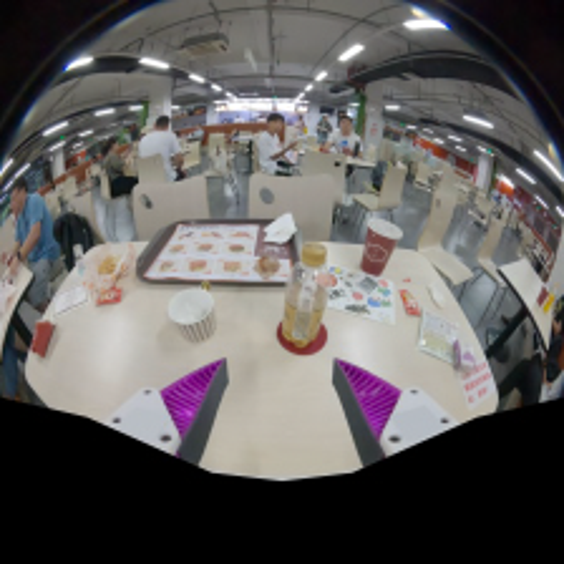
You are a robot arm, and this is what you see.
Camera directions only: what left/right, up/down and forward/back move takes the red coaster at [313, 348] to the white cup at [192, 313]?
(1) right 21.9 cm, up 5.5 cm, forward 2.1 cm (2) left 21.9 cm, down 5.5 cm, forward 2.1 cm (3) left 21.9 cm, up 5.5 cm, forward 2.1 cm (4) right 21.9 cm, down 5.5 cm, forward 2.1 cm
3
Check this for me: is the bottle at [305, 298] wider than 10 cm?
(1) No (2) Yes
1
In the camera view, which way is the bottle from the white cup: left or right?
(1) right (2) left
1
